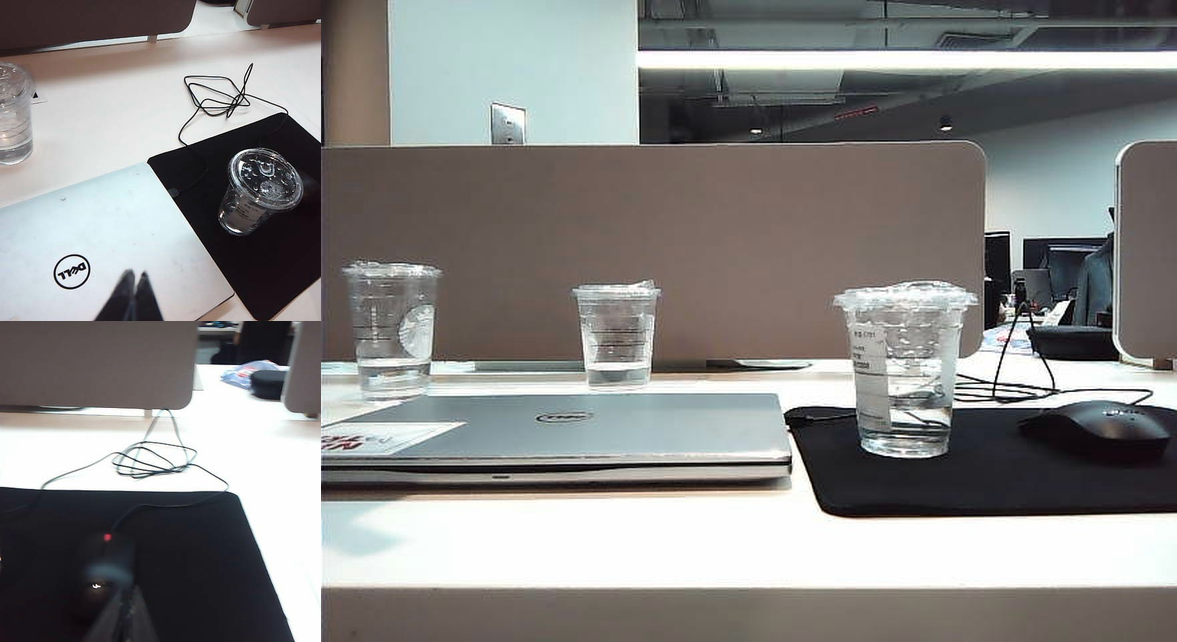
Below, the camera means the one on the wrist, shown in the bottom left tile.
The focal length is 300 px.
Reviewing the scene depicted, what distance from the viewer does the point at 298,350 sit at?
2.056ft

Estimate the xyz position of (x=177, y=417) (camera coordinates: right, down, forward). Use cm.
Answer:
(3.9, -15.4, 72.6)

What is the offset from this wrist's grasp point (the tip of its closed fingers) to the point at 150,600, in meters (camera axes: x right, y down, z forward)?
(0.001, 0.068, 0.174)

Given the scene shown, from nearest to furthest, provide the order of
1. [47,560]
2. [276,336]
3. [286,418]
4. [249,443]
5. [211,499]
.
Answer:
[47,560]
[211,499]
[249,443]
[286,418]
[276,336]

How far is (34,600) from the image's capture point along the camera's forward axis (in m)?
0.267

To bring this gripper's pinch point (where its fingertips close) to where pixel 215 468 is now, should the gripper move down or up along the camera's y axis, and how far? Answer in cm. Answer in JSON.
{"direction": "up", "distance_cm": 5.8}

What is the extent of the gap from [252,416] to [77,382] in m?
0.416

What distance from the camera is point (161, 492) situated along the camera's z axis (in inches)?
16.67

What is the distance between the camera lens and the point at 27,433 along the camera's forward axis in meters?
0.617

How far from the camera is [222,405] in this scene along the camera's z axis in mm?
810

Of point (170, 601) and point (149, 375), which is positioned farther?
point (149, 375)

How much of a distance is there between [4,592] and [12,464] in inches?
10.89

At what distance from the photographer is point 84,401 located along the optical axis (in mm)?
700

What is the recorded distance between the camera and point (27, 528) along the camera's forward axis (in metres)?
0.351

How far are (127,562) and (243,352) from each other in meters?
2.524

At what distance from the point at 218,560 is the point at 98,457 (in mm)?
296

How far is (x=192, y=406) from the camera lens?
0.800m

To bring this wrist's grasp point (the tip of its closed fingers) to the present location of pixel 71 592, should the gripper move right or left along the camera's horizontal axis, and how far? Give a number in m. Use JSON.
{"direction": "left", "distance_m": 0.066}

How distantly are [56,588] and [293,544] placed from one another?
254mm

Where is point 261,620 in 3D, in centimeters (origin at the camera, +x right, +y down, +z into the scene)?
(8.5, 11.6, 25.6)

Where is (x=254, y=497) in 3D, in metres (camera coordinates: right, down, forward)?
(0.131, 0.022, 0.426)

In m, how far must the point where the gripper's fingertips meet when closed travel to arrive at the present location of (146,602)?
0.186

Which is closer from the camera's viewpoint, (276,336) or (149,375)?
(149,375)

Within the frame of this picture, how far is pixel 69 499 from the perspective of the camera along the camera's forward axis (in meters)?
0.405

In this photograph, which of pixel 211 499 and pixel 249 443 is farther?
pixel 249 443

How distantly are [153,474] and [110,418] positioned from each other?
0.287 m

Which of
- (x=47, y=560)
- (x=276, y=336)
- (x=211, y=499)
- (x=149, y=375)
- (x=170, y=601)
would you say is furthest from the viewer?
(x=276, y=336)
